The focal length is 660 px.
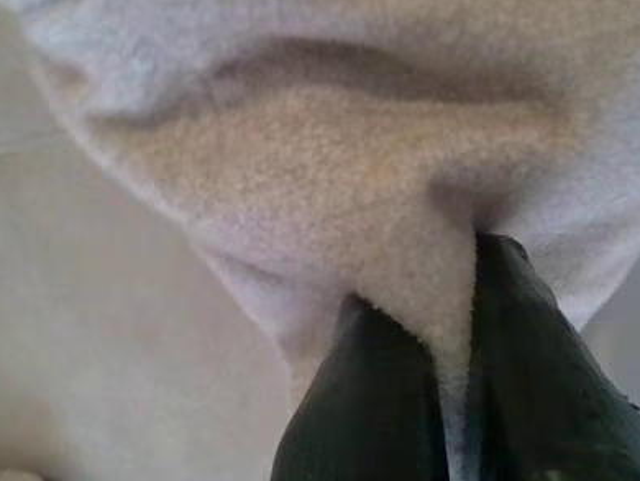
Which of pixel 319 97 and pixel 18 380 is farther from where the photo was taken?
pixel 18 380

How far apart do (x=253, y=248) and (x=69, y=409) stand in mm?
367

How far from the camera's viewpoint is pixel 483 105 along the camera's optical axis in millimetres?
69

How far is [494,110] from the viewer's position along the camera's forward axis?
68mm

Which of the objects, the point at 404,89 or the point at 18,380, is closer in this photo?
the point at 404,89

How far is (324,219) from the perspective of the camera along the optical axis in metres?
0.067

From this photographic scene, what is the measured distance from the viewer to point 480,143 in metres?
0.067

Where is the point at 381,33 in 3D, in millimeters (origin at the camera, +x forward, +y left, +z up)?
(65, -6, 21)

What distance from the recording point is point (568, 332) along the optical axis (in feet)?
0.211

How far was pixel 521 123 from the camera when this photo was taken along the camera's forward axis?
0.224ft

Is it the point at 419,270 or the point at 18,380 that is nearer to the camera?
the point at 419,270

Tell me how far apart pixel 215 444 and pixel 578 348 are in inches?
12.42

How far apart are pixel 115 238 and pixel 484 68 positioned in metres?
0.282

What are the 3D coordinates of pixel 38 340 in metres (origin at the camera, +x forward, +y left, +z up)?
(0.385, 0.158, -0.056)

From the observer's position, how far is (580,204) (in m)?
0.085

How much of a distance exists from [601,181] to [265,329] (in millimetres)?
48

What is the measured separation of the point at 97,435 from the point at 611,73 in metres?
0.389

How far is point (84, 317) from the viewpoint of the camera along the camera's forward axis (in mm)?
358

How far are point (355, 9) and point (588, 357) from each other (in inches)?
1.61

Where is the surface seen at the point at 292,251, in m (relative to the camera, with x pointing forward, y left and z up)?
(0.070, 0.003, -0.001)

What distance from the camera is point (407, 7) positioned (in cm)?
6.3
